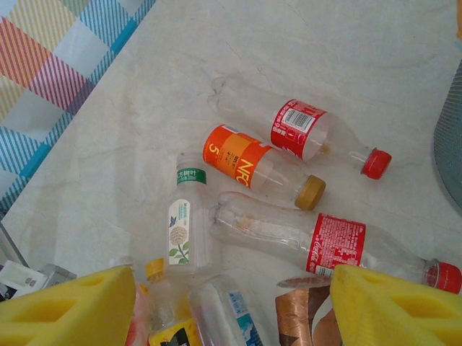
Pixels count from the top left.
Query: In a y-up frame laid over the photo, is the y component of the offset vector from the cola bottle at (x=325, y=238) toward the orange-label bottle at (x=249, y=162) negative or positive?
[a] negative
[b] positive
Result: b
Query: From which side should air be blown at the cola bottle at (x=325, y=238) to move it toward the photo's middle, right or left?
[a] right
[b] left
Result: a
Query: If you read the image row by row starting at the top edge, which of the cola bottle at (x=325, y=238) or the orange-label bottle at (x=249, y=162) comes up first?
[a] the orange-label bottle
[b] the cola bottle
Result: a
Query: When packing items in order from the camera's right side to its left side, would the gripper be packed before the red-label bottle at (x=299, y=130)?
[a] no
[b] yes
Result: a
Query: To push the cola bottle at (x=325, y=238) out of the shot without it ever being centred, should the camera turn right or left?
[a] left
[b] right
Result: a
